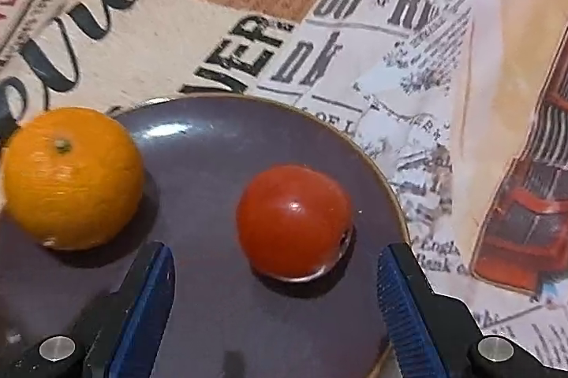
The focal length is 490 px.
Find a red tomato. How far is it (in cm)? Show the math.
Position in the image: (293, 211)
Opposite edges: (274, 277), (310, 168)
Apparent size = √((310 - 274)² + (277 - 168)²) = 115 px
Physical size ≈ 4.5 cm
Depth = focal length · physical size / apparent size = 490 · 4.5 / 115 = 19.2 cm
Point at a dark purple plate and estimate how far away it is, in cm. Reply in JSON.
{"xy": [262, 367], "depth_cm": 17.6}
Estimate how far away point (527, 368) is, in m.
0.068
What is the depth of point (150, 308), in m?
0.091
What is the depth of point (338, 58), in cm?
30.7
